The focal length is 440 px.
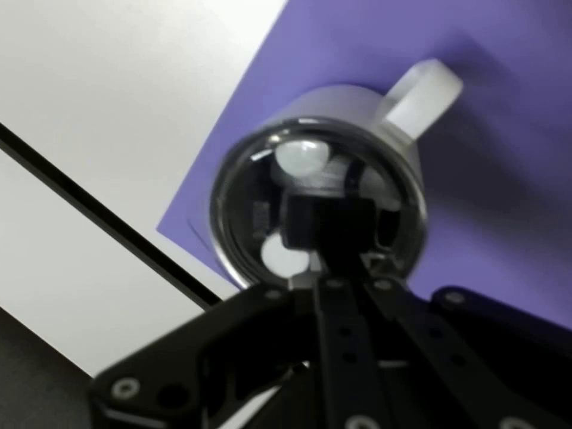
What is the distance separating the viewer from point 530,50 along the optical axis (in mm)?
219

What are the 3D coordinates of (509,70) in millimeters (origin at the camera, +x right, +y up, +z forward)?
(109, 71, 224)

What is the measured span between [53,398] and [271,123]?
0.36 m

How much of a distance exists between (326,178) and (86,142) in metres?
0.20

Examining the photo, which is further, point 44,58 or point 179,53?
point 44,58

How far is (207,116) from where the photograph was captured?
26.9 cm

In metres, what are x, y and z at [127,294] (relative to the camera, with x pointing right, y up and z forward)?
(-0.129, -0.065, 0.347)

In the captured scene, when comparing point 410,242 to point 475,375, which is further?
point 410,242

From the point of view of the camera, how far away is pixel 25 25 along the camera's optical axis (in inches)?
10.67

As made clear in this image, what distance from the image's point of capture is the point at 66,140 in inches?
11.79

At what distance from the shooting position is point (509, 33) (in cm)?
21.8

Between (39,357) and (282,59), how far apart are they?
35.2 centimetres

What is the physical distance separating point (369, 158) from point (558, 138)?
13.2 cm

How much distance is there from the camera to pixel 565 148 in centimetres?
23.4

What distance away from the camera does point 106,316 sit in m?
0.36

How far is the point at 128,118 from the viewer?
0.28 m

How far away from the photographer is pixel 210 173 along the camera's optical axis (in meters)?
0.28

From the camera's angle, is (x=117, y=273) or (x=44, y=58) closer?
(x=44, y=58)

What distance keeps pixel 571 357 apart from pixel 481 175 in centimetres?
16.2

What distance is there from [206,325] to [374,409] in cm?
4.6

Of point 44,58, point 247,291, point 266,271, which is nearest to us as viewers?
point 247,291

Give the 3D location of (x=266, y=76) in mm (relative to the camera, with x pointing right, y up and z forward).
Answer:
(-12, 79, 252)

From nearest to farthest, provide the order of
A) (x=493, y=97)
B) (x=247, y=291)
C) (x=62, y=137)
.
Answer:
(x=247, y=291) < (x=493, y=97) < (x=62, y=137)
